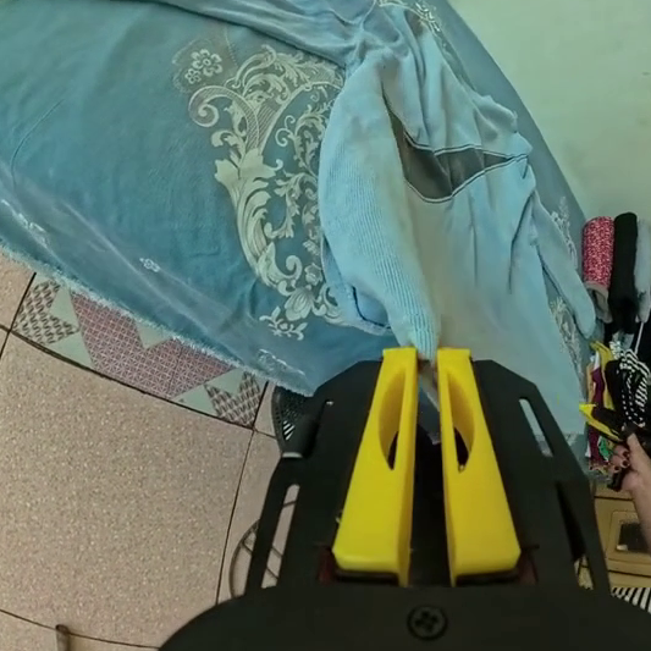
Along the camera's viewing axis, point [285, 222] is 0.41 m out.
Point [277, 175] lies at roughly 0.41 m from the camera.
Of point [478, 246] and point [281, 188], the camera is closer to point [281, 188].
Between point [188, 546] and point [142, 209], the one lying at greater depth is point [188, 546].
